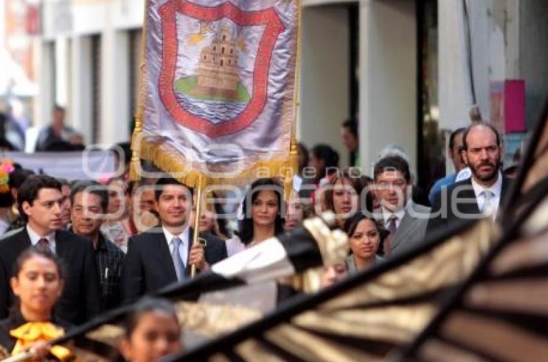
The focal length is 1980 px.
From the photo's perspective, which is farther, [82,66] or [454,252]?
[82,66]

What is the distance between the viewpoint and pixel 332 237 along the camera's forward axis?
6785 millimetres

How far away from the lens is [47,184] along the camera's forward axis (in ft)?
37.0

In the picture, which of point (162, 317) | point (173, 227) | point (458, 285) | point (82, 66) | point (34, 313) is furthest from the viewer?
point (82, 66)

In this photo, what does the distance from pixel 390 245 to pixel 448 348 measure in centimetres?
737

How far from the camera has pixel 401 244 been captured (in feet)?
39.6

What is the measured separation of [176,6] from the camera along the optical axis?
11.9 meters

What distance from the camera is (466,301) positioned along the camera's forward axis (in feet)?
15.9

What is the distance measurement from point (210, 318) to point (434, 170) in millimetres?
13282

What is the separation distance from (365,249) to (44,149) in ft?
34.9

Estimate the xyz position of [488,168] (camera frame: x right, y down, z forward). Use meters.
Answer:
(1.19, -0.07, 11.02)

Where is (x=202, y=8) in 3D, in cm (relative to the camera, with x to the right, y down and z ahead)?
(-43, -104, 1194)

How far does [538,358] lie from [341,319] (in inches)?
46.2

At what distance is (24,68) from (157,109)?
121 feet

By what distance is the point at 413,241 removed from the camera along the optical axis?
475 inches

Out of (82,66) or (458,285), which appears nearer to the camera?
(458,285)

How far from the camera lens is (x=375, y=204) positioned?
13055 millimetres

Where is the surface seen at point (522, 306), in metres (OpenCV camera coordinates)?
(0.60, 0.30, 4.78)

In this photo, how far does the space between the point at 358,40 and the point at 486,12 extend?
18.4 ft

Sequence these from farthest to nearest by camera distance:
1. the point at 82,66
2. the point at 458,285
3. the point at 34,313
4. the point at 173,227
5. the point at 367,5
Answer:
the point at 82,66
the point at 367,5
the point at 173,227
the point at 34,313
the point at 458,285

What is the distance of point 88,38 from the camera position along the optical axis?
33718 millimetres

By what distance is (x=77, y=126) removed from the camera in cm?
3391

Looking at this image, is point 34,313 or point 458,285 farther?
point 34,313
